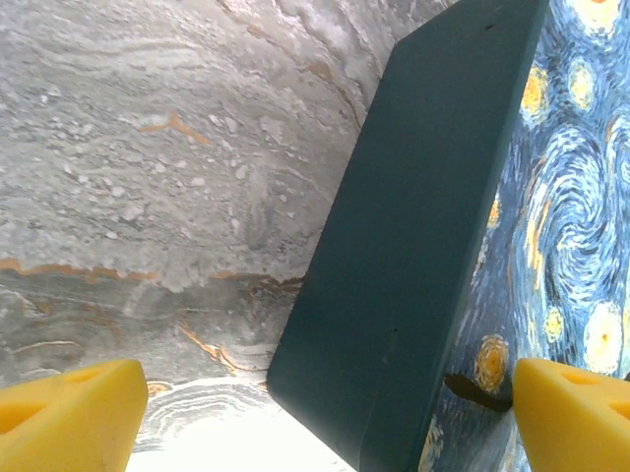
* **the point at x=27, y=364/the point at x=103, y=454 farther from lens:** the point at x=27, y=364
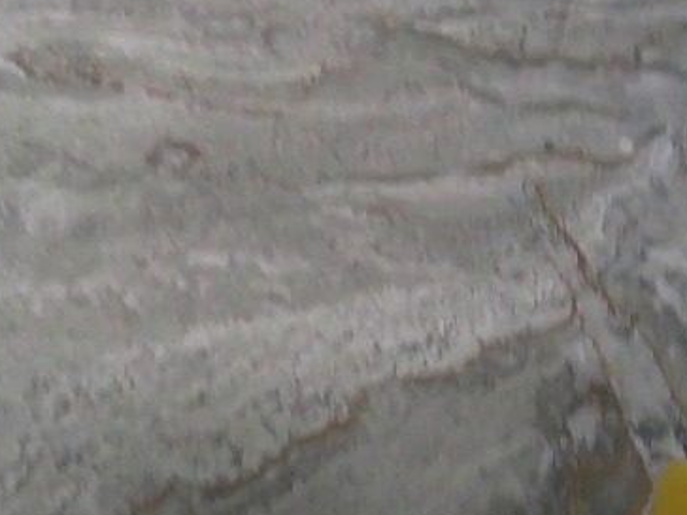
* **the point at x=174, y=34/the point at x=306, y=249 farther from lens:** the point at x=174, y=34
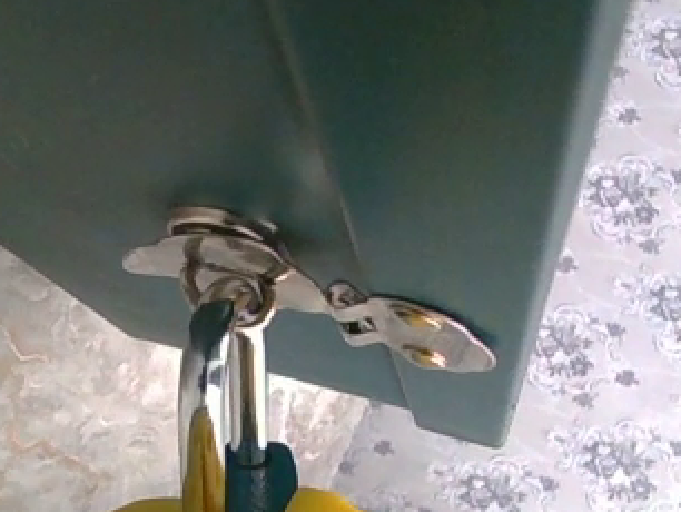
* **the point at x=510, y=56/the point at x=221, y=484 farther from lens:** the point at x=221, y=484
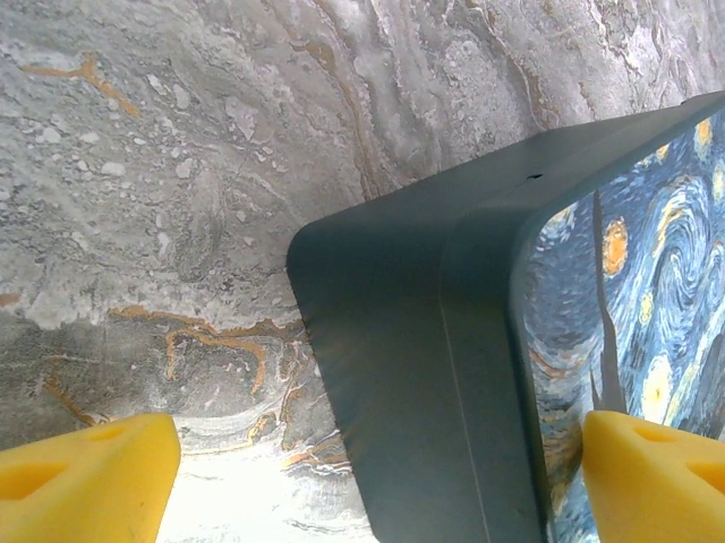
* **the point at x=693, y=385/the point at x=606, y=244 farther from lens:** the point at x=693, y=385
